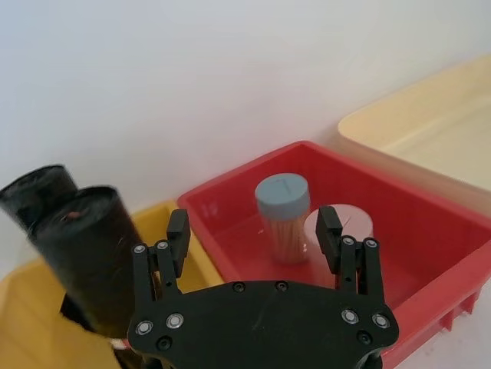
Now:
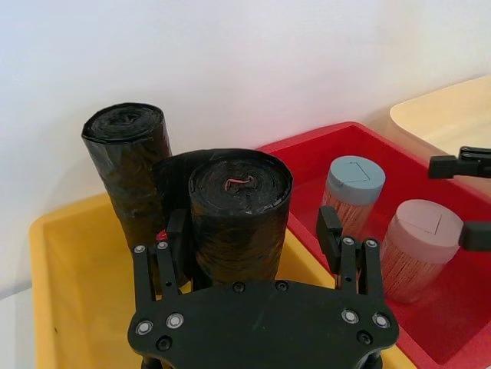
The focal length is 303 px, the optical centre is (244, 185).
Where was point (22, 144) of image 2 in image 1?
out of view
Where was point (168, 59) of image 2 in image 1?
[86, 125]
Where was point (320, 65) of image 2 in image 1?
[241, 98]
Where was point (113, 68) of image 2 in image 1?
[39, 141]
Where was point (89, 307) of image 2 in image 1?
[52, 353]
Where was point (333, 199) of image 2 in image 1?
[263, 219]
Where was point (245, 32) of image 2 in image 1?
[150, 88]
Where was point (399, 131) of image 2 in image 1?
[343, 140]
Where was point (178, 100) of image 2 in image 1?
[107, 156]
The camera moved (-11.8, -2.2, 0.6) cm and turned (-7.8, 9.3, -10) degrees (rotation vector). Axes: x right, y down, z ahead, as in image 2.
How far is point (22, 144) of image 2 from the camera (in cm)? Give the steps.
Match in image 1: out of view, so can't triangulate
Depth by eye ≈ 22.8 cm
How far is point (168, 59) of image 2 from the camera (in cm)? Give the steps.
Match in image 1: (86, 125)
Lens distortion: small
With the camera's turn undone = (86, 125) rotated by (7.8, -9.3, 10) degrees = (27, 36)
Disparity in x = 27 − 168 = -141 px
Pixels from centre = 27 − 244 = -217 px
Depth = (focal length × move right − pixels from centre × move ahead) / disparity = (303 × (-11.8) − (-217) × 0.6) / (-141) = (-3575.4 − (-130.2)) / (-141) = -3445.2 / (-141) = 24.4 cm
